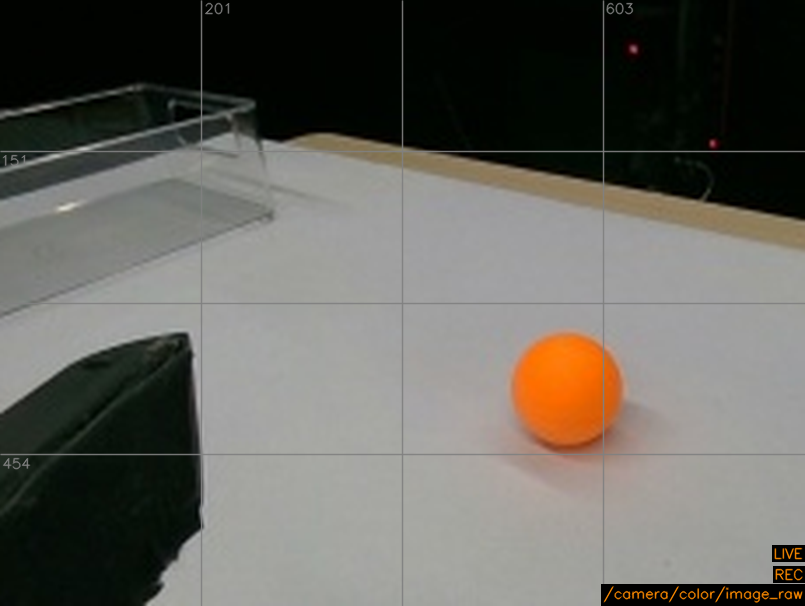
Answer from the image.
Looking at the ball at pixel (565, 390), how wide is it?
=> 1.5 in
